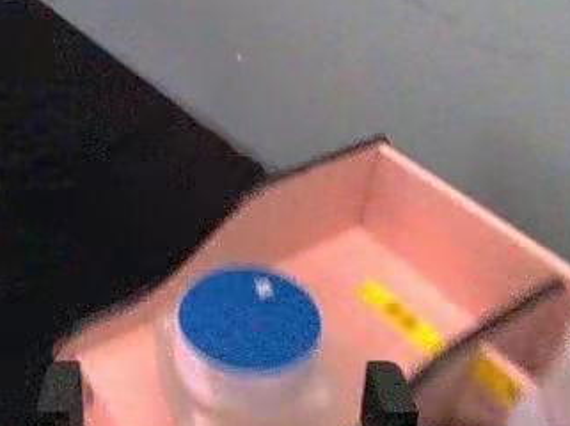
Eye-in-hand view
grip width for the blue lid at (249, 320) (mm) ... 50
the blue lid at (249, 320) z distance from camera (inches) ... 9.8
